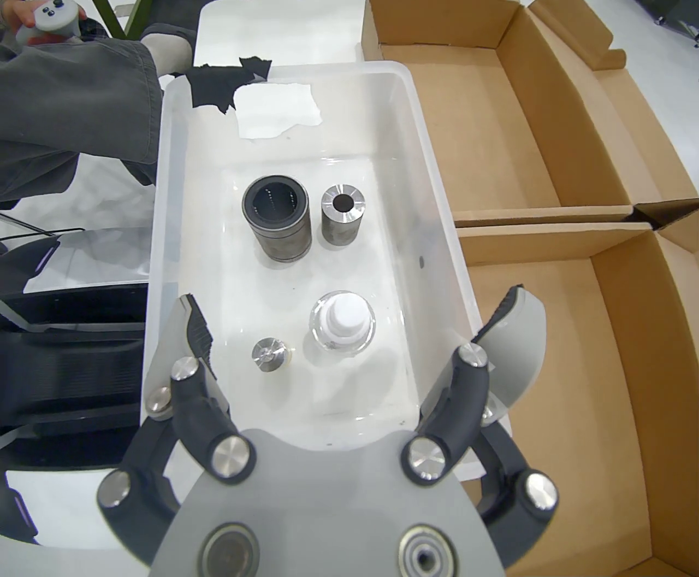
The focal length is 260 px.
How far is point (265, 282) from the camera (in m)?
0.254
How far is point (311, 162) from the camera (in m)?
0.292
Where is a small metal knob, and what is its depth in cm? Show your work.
Location: (270, 353)
Edge pixels: (255, 363), (284, 344)
Apparent size = sqrt((284 - 255)^2 + (363 - 344)^2) = 35 px
Actual size ≈ 2.4 cm
Depth = focal length * actual size / apparent size = 260 * 2.4 / 35 = 17.8 cm
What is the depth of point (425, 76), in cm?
33.5
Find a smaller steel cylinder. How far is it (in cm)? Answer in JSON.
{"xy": [342, 215], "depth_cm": 22.0}
